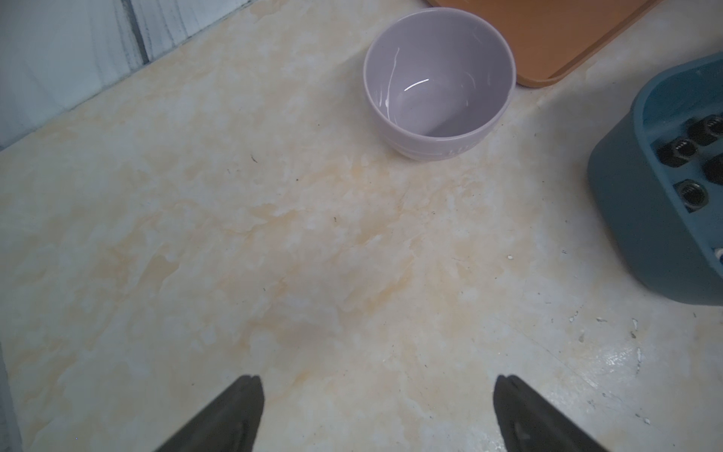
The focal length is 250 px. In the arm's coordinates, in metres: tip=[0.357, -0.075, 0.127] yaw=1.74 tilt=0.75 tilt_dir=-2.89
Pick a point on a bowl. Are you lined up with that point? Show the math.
Bowl: at (438, 82)
Going straight down, the gripper lands at: (380, 347)
Gap right in the picture: about 0.057 m
Gap up in the picture: about 0.213 m
Picture right, in the arm's axes = (cos(yaw), sin(yaw)) = (cos(1.74), sin(1.74)) = (-0.168, 0.986)
Picture up, in the arm's axes = (-sin(yaw), cos(yaw)) = (-0.986, -0.168)
Move = gap right * picture right + gap up * picture up = 0.057 * (-0.168, 0.986) + 0.213 * (-0.986, -0.168) = (-0.220, 0.020) m
Goal = tip + move = (0.357, -0.075) + (-0.220, 0.020) = (0.137, -0.055) m
Length of the move = sqrt((-0.220)^2 + 0.020^2) = 0.221 m
Lined up (within 0.02 m)? 0.221 >= 0.02, so no
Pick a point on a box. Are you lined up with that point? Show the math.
Box: at (633, 235)
Going straight down, the gripper lands at: (380, 347)
Gap right in the picture: about 0.194 m
Gap up in the picture: about 0.078 m
Picture right, in the arm's axes = (cos(yaw), sin(yaw)) = (cos(1.74), sin(1.74)) = (-0.168, 0.986)
Picture up, in the arm's axes = (-sin(yaw), cos(yaw)) = (-0.986, -0.168)
Move = gap right * picture right + gap up * picture up = 0.194 * (-0.168, 0.986) + 0.078 * (-0.986, -0.168) = (-0.110, 0.178) m
Goal = tip + move = (0.357, -0.075) + (-0.110, 0.178) = (0.247, 0.103) m
Length of the move = sqrt((-0.110)^2 + 0.178^2) = 0.209 m
Lined up (within 0.02 m)? 0.209 >= 0.02, so no
